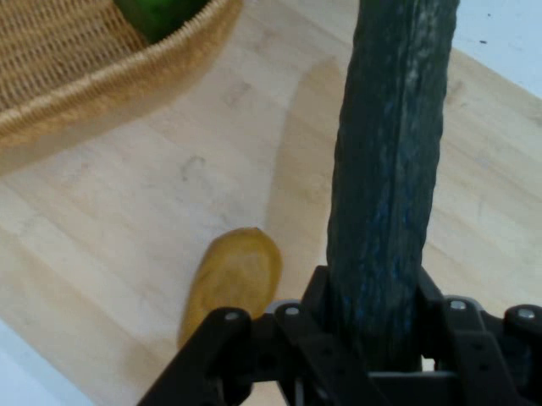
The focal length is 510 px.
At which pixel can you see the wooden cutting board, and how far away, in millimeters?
(128, 212), 358 millimeters

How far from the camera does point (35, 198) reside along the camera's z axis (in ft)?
1.19

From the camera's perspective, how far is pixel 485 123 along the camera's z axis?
37.3 cm

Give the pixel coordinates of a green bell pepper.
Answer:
[162,13]

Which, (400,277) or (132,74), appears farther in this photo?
(132,74)

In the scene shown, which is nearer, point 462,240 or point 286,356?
point 286,356

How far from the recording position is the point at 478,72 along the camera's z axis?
386 millimetres

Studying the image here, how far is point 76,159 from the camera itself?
371 mm

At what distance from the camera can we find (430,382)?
109 millimetres

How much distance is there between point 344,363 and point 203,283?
0.655 ft

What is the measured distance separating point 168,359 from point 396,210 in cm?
22.7

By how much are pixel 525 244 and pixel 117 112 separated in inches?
11.87

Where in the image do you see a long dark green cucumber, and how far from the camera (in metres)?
[389, 161], 0.148 metres

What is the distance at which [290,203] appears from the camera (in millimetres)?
359

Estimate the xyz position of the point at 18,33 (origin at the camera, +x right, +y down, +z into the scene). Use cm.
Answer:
(-19.3, -12.9, 39.3)

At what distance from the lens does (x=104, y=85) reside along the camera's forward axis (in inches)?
12.16

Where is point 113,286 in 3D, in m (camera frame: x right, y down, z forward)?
(-0.105, 0.056, 0.341)

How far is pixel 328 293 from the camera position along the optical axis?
15.9 centimetres

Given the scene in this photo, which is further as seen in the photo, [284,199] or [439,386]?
[284,199]

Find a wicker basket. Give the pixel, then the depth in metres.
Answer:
(94, 80), 0.303 metres

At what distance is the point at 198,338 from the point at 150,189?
0.25 meters
